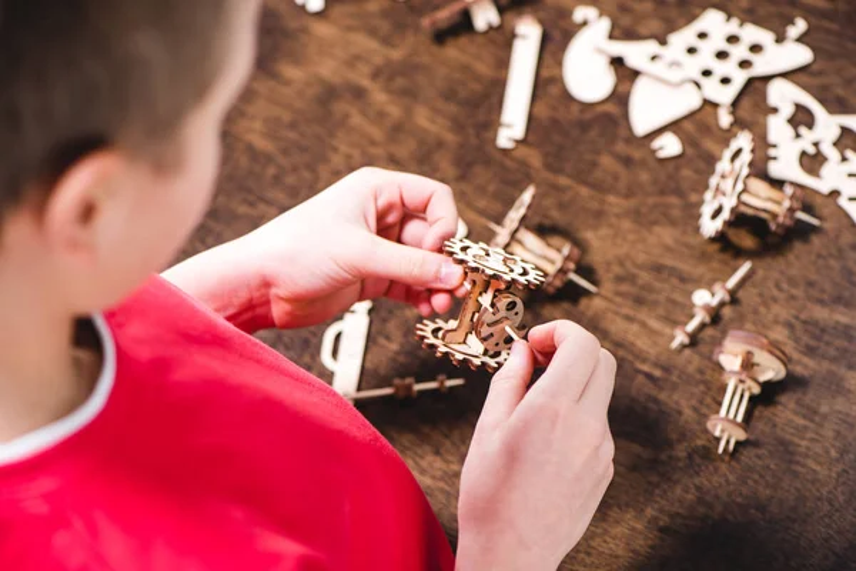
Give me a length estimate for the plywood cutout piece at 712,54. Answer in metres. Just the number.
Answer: 0.114
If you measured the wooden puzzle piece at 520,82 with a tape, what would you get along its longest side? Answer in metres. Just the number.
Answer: 0.073
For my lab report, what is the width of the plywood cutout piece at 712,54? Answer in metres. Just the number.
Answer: 0.051
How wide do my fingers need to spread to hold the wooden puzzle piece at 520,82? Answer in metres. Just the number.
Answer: 0.015
